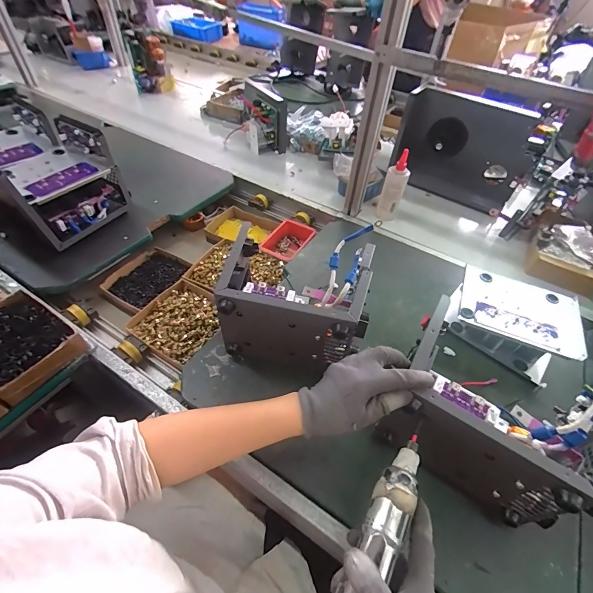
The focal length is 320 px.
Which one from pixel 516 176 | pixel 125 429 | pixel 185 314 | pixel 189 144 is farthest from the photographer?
pixel 189 144

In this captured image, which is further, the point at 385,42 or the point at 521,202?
the point at 521,202

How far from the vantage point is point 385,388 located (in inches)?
14.67

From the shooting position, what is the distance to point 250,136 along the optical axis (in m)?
1.08

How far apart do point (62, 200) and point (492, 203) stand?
108.8cm

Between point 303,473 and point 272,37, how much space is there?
8.124 feet

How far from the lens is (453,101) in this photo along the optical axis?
0.87 meters

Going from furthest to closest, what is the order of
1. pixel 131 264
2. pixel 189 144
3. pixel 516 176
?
pixel 189 144 → pixel 516 176 → pixel 131 264

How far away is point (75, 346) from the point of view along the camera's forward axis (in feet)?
1.74

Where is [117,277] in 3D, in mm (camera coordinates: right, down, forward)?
(-416, -44, 750)

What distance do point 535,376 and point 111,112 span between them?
1.55 metres

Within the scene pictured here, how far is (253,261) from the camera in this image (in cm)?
76.9

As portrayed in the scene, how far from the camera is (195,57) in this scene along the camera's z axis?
214.2 cm

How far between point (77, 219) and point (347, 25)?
155.5 cm

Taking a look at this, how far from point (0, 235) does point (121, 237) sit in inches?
9.72

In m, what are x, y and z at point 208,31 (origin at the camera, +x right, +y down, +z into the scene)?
(-0.569, -1.716, 2.090)

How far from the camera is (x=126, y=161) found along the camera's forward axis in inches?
41.16

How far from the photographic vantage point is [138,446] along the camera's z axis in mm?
341

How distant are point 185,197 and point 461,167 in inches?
32.74

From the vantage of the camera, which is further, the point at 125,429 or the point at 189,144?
the point at 189,144

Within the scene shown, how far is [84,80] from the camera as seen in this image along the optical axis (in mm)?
1468

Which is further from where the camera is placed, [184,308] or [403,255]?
[403,255]

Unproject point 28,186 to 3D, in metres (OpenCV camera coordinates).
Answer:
(-0.531, -0.218, 0.640)
